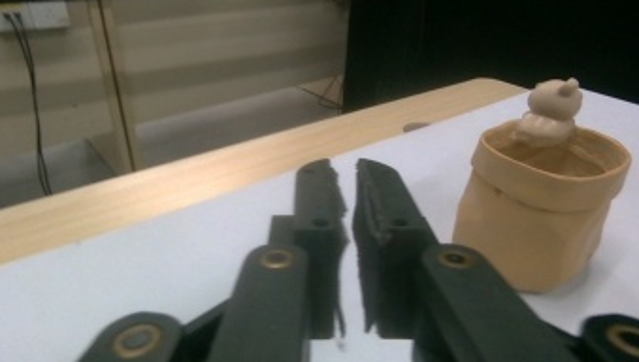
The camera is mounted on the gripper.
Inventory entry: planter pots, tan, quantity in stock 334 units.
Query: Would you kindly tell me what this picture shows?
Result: It shows a dark gripper above a white tabletop, beside a tan pot-like container decorated with a small animal-like figure.
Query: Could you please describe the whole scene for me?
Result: A dark robot gripper with two closed fingers reaches over a table with a white surface and a light wooden edge. To the right stands a tan, pot-like container with a folded-looking rim and a small animal-like figure perched on it. In the background there are pale panels, a wall socket with dark cables, and a large black area.
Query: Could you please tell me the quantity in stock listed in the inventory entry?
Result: The listed quantity in stock is 334 units.
Query: What's the distance from my viewpoint to the cup near x=541, y=200? Use a full sentence.
Result: The cup near x=541, y=200 sits 0.199 m from the camera.
